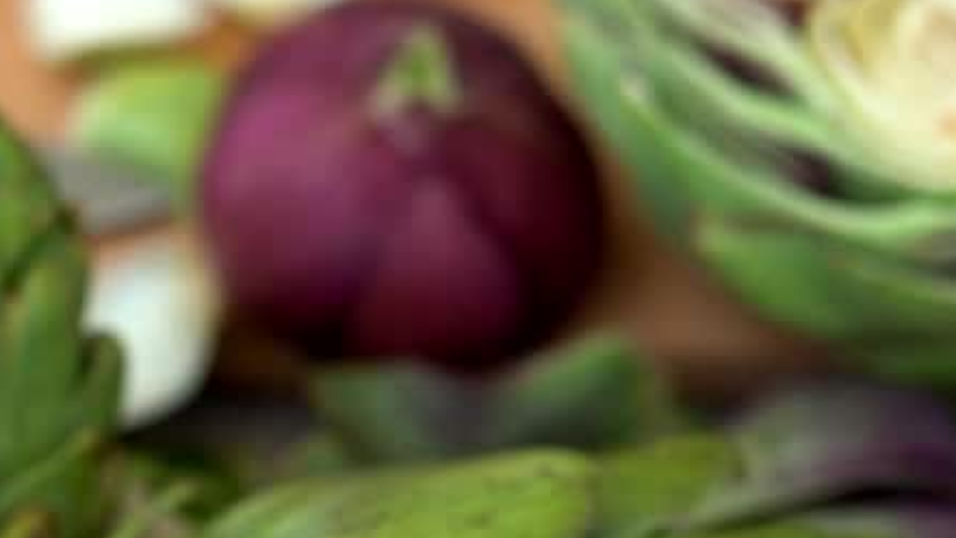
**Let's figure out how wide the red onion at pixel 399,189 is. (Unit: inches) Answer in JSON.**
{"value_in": 2.1}

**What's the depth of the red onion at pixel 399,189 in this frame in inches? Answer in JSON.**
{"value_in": 21.6}

